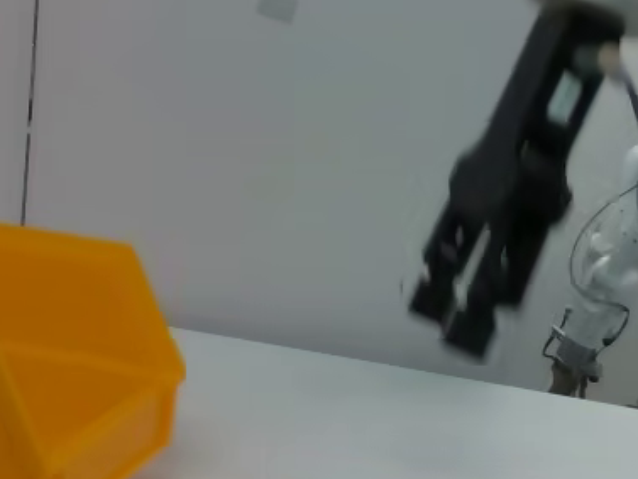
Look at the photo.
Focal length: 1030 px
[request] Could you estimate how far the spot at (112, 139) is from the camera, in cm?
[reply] around 82.7 centimeters
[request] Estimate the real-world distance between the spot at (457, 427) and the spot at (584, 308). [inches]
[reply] around 52.3 inches
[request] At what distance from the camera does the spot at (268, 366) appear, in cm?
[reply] around 74.8 centimeters
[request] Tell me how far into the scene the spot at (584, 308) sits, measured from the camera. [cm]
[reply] around 193.5 centimeters
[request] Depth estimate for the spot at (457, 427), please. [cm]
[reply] around 66.8 centimeters
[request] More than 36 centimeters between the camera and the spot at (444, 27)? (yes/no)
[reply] yes
